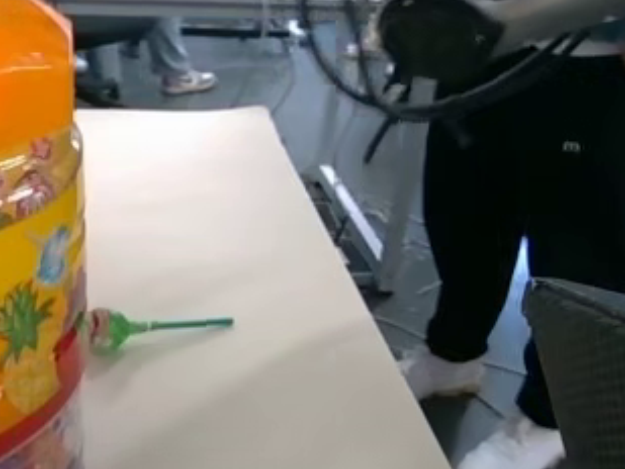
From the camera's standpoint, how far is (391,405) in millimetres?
402

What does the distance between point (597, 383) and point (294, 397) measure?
1.032 feet

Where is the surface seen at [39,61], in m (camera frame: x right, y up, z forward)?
(-0.069, 0.044, 0.195)

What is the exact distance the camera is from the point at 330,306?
1.560 ft

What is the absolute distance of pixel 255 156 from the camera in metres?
0.682

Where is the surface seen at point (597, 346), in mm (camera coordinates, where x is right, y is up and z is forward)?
(31, -12, 92)

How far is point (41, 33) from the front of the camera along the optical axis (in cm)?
20.1

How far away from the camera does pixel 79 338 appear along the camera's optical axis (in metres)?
0.245

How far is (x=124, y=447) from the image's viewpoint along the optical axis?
34.7 cm

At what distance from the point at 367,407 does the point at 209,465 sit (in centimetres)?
9.0

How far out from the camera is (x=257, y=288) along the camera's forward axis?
484mm

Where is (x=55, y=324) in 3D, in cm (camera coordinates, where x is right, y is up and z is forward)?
(-7.5, -2.6, 22.5)

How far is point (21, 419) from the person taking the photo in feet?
0.731

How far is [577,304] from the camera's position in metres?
0.097

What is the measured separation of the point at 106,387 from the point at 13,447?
160 millimetres
